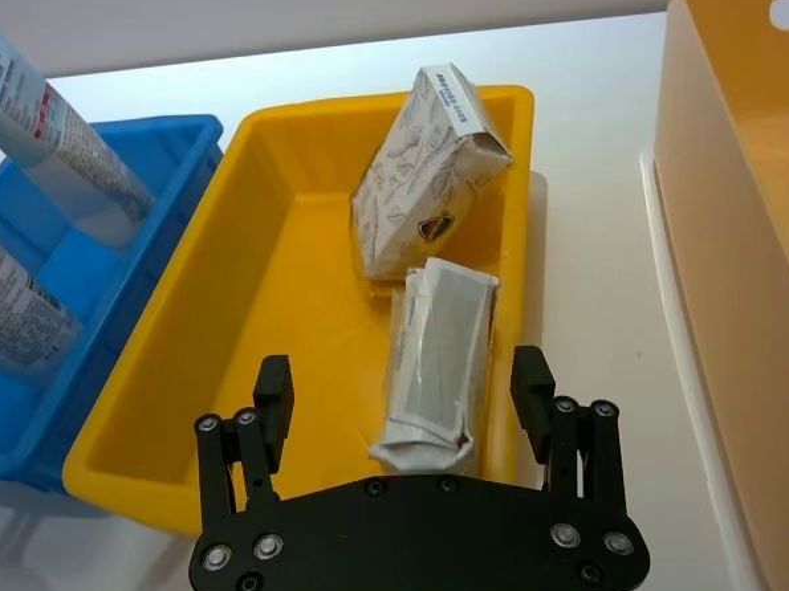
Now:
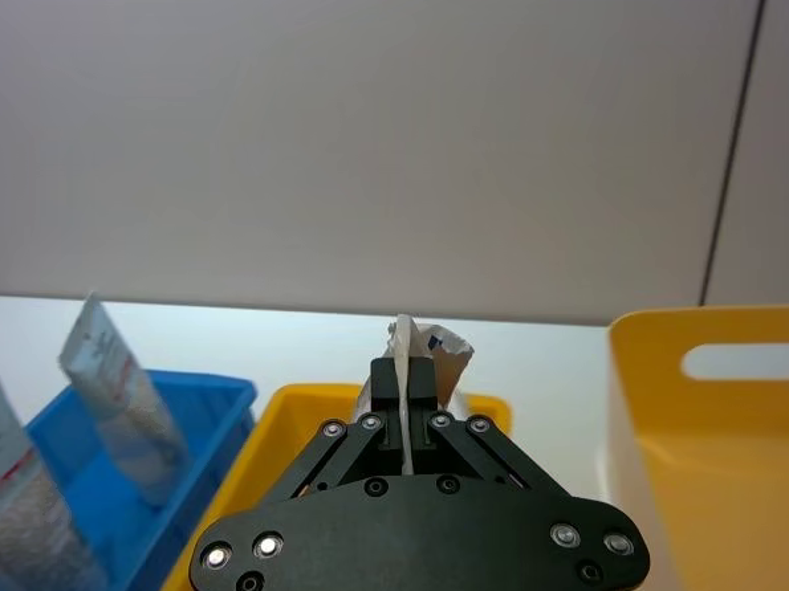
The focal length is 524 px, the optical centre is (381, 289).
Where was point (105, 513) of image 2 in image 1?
[87, 282]
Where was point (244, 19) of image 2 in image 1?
out of view
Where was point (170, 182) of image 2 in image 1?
out of view
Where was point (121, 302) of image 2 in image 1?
[73, 75]
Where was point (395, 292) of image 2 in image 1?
[386, 5]
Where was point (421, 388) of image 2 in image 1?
moved
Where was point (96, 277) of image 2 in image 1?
[34, 46]
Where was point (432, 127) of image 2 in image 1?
out of view
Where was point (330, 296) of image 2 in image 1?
[308, 24]
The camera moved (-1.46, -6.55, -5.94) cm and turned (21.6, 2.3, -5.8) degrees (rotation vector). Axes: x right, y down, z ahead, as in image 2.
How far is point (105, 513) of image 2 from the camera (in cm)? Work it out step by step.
In image 1: (87, 282)
Lens distortion: small
Corrected for the turn = (87, 282) rotated by (-21.6, -2.3, 5.8) degrees = (32, 456)
Disparity in x = 32 - 105 = -73 px
Pixels from centre = 32 - 381 = -349 px
Depth = (focal length * move right - pixels from centre * move ahead) / disparity = (524 * (-1.46) - (-349) * (-5.94)) / (-73) = (-765.04 - 2073.06) / (-73) = -2838.1 / (-73) = 38.9 cm
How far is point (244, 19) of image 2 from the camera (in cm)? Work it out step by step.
In image 1: out of view, so can't triangulate
Estimated depth ≈ 43.1 cm
